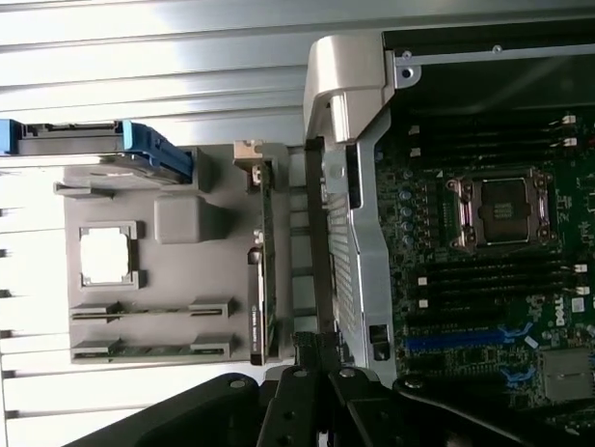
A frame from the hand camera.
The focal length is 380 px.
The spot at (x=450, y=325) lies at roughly 14in from the camera.
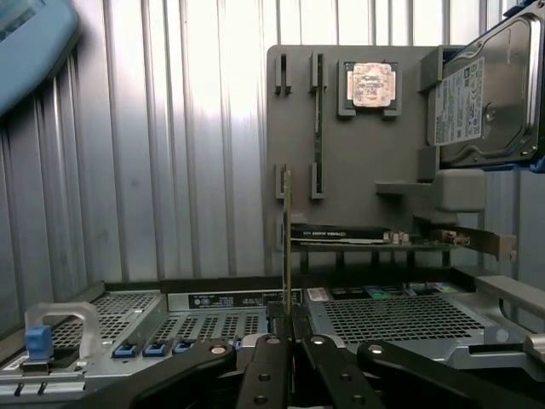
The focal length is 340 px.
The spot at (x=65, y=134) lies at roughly 14in from the camera.
